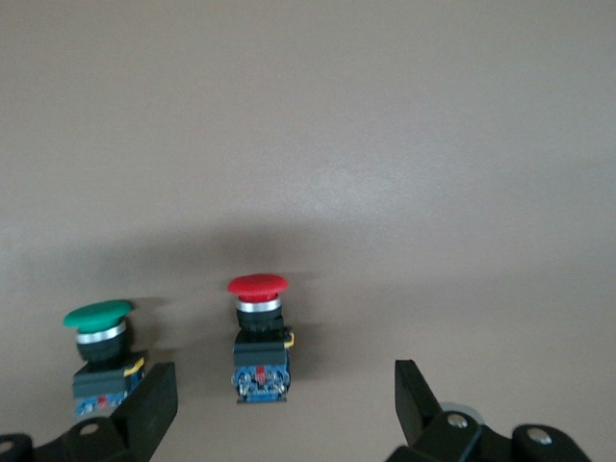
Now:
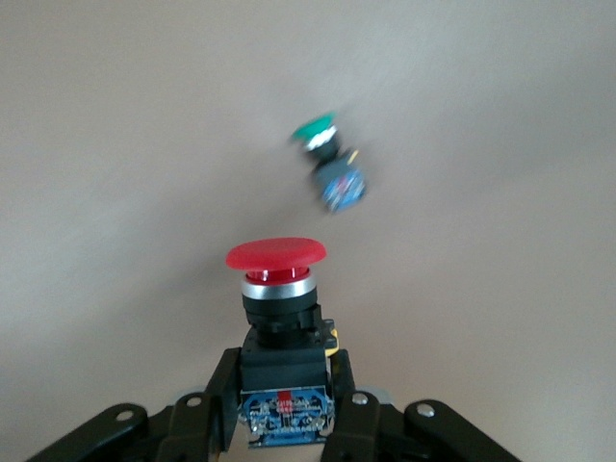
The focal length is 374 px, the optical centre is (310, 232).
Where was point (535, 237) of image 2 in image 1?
out of view
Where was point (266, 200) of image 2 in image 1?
[20, 377]
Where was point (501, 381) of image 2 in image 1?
out of view
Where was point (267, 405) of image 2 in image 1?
moved
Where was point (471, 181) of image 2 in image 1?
[288, 438]
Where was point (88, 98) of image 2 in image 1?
out of view
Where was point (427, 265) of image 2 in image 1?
out of view
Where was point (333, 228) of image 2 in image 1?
hidden
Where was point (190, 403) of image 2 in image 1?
on the gripper
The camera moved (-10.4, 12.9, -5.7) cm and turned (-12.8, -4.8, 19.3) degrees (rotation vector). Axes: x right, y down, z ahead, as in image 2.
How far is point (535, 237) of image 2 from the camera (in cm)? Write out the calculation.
In image 1: out of view, so can't triangulate
Depth: about 36.5 cm
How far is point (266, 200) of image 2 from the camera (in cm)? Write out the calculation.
In image 1: (20, 377)
Lens distortion: small
Corrected for the turn = (20, 377) rotated by (12.8, 4.8, -19.3) degrees = (128, 354)
Parallax in y = 354 - 200 = 154 px
Pixels from centre = 354 - 232 = 122 px
Depth = (focal length * move down - pixels from centre * move ahead) / parallax = (374 * 12.9 - 122 * (-5.7)) / 154 = (4824.6 - (-695.4)) / 154 = 5520 / 154 = 35.8 cm
